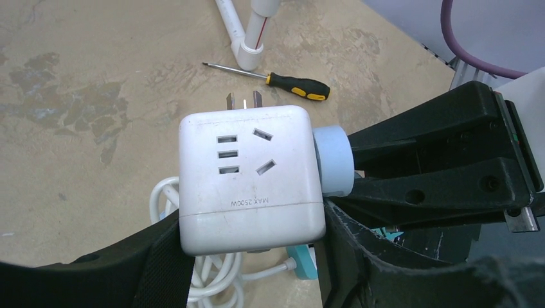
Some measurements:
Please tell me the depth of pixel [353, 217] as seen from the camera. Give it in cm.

19.0 cm from the camera.

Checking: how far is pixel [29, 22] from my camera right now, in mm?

Maybe 359 mm.

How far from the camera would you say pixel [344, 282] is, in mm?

It's about 101 mm away.

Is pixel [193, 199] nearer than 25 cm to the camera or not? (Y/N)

Y.

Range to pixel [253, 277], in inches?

That's 12.6 in.

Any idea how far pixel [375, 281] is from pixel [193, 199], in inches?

Around 2.6 in.

